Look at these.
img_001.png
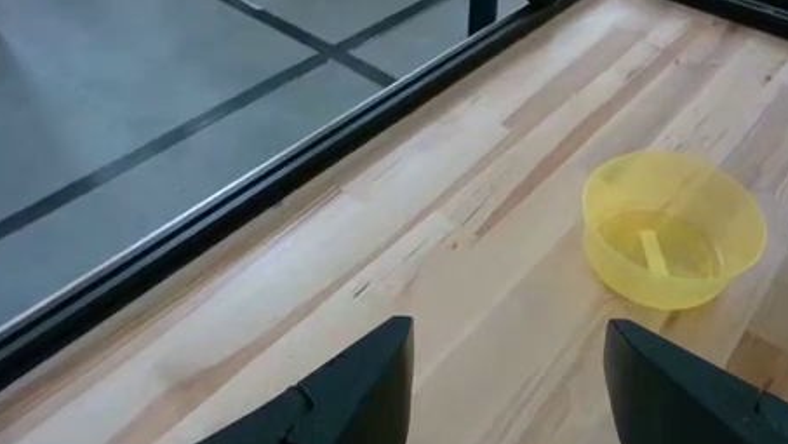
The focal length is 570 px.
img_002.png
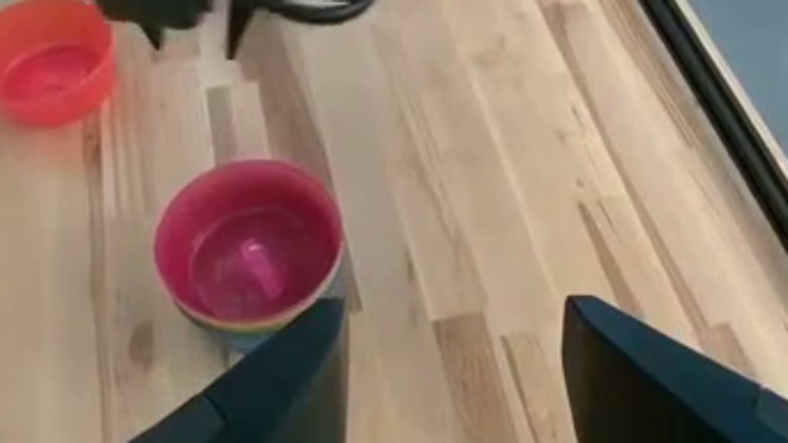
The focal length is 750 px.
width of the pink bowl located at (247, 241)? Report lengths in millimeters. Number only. 121
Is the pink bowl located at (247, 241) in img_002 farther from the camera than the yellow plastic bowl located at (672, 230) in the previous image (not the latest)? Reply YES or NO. YES.
